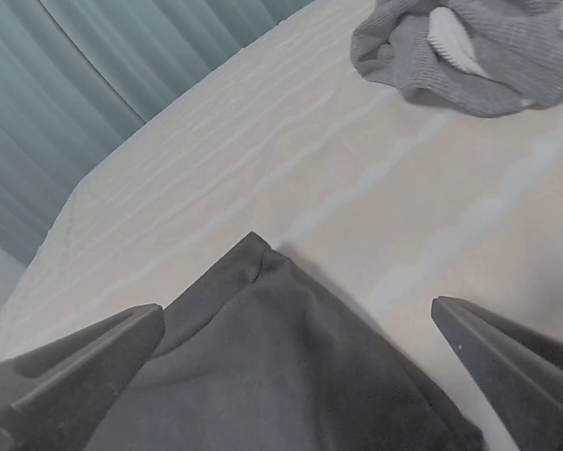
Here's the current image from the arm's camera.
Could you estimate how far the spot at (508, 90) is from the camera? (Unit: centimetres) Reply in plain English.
From the lens, the spot at (508, 90) is about 14.0 centimeters away.
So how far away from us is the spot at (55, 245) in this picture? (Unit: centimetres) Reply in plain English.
From where the picture was taken, the spot at (55, 245) is about 67.2 centimeters away.
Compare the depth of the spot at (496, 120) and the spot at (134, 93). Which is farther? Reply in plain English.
Between the spot at (134, 93) and the spot at (496, 120), the one that lies farther from the camera is the spot at (134, 93).
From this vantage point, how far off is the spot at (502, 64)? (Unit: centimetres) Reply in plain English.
In camera coordinates, the spot at (502, 64) has a depth of 13.2 centimeters.
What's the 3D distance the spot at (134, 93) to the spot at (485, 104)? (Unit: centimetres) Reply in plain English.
Measured point to point, the spot at (134, 93) and the spot at (485, 104) are 144.0 centimeters apart.
